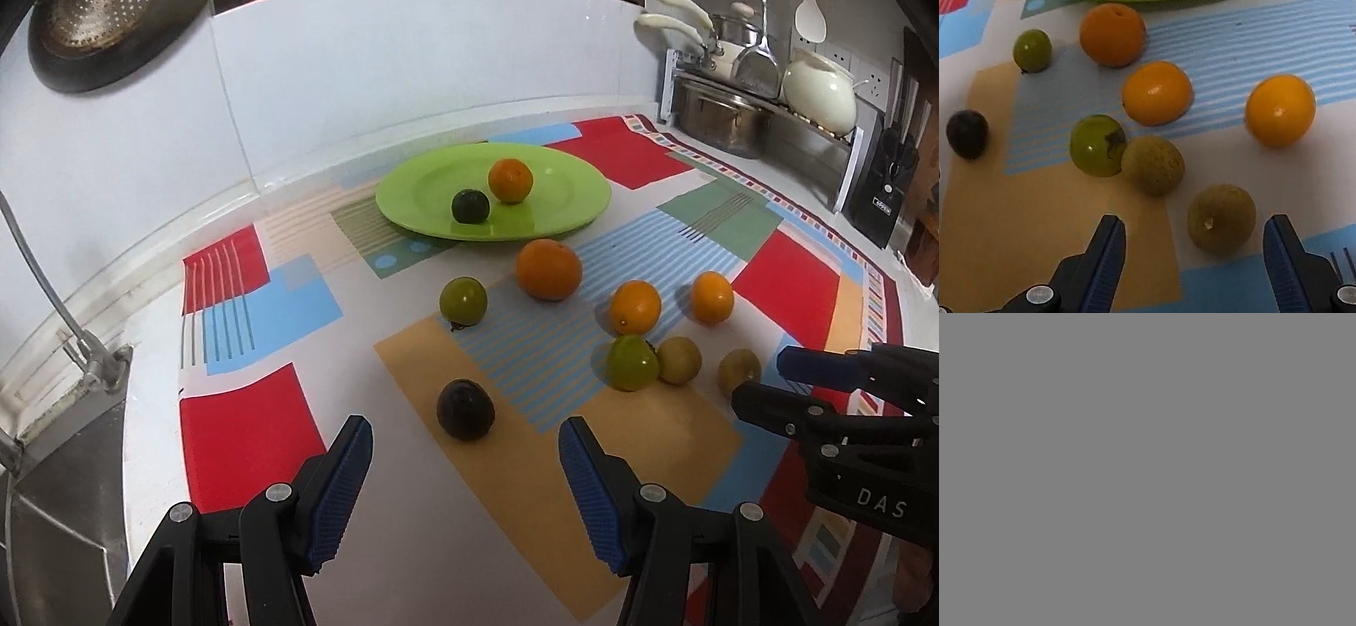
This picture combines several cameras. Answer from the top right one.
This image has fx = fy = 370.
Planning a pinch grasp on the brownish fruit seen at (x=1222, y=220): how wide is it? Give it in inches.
1.0 in
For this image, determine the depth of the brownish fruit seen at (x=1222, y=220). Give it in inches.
5.2 in
